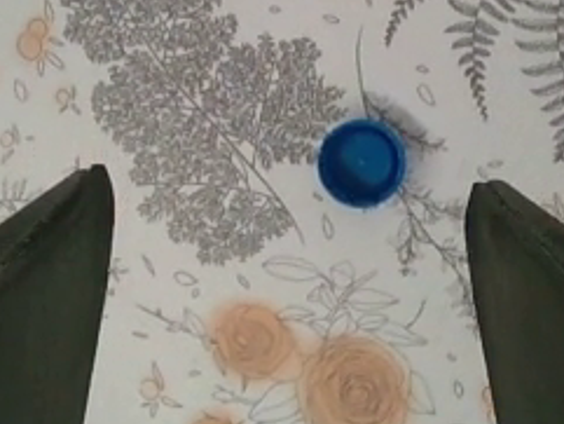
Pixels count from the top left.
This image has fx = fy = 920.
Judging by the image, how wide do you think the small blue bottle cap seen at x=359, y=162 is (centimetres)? About 3.0 cm across.
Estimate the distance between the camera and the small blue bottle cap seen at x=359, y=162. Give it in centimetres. The depth is 32.9 cm.
